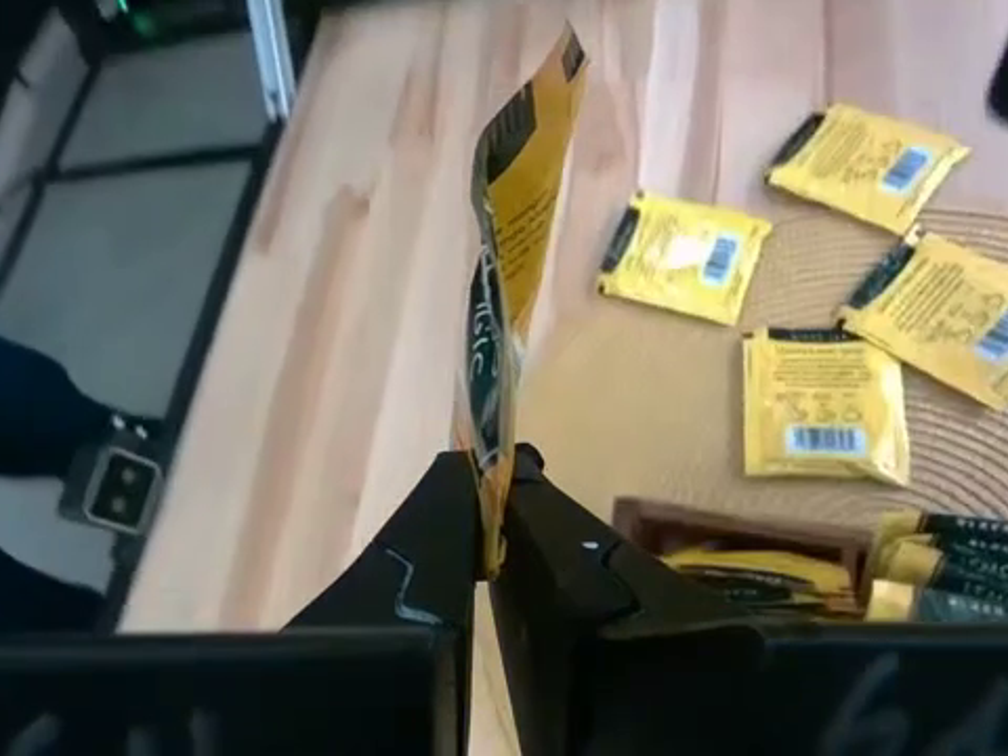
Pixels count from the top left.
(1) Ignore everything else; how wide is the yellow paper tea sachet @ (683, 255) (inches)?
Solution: Best guess: 2.9 inches.
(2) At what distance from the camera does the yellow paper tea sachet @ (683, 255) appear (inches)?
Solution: The yellow paper tea sachet @ (683, 255) sits about 14.3 inches away.
